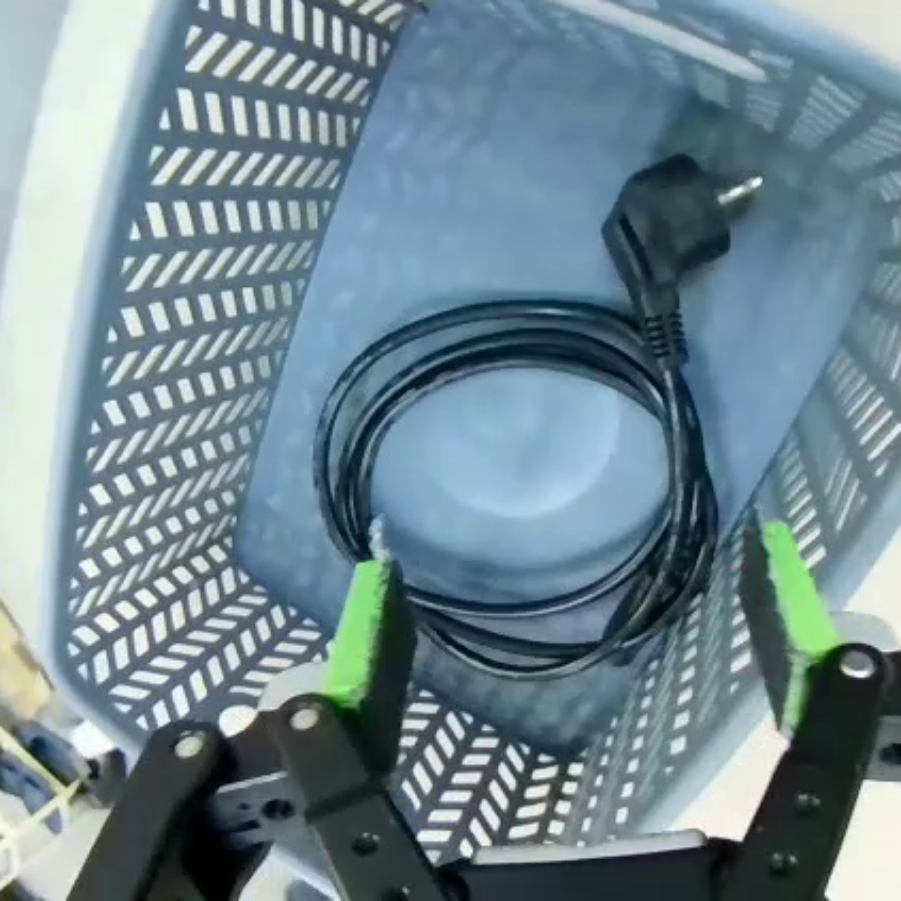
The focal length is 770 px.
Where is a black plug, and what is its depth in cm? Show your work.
Position in the image: (663, 231)
Endpoints: (613, 205), (715, 259)
Span in pixels = √((715 − 613)² + (259 − 205)²) = 115 px
Physical span ≈ 3.8 cm
Distance from the camera = focal length × physical span / span in pixels = 770 × 3.8 / 115 = 25.4 cm
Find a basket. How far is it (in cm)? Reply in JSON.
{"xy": [403, 92], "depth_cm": 28.9}
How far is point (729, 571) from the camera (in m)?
0.254
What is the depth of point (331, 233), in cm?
31.5
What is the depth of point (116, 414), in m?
0.252
